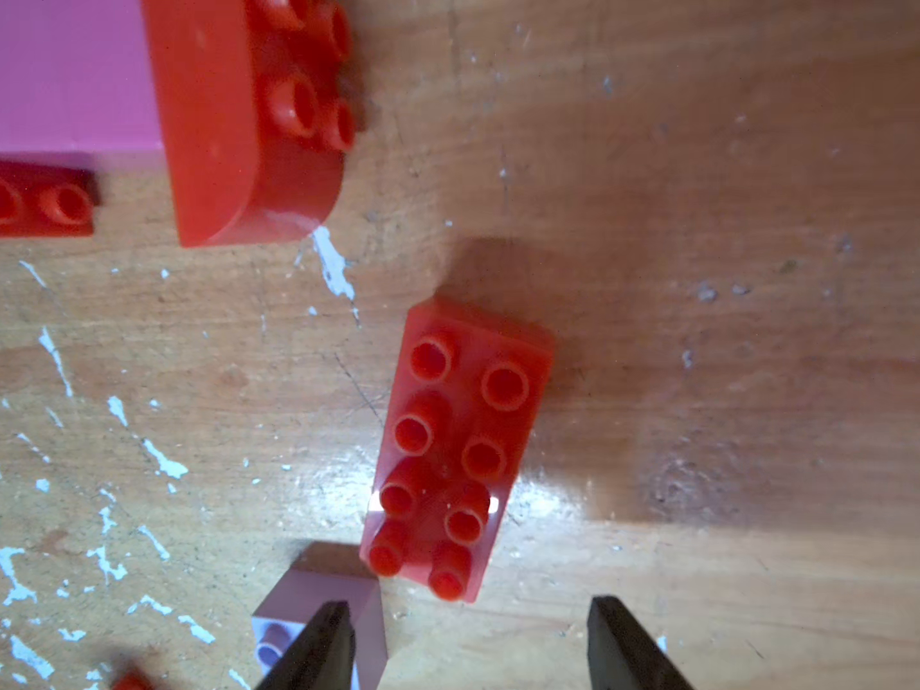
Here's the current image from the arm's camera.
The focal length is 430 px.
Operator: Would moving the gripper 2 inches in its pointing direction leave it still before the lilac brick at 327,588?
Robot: No.
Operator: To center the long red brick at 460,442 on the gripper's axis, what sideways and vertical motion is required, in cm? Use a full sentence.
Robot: To line the gripper up with the long red brick at 460,442 in its own frame, it should move 0.3 centimetres left and 3.4 centimetres up.
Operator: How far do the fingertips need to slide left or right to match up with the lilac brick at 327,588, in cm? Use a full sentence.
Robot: Compared with the fingertips, the lilac brick at 327,588 sits off to the side by 4.5 centimetres left.
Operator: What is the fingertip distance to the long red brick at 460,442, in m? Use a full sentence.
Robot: The separation between the fingertips and the long red brick at 460,442 measures 0.038 metres.
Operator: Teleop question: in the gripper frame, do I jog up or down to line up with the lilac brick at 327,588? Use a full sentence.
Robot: In the gripper frame, the vertical direction toward the lilac brick at 327,588 is down.
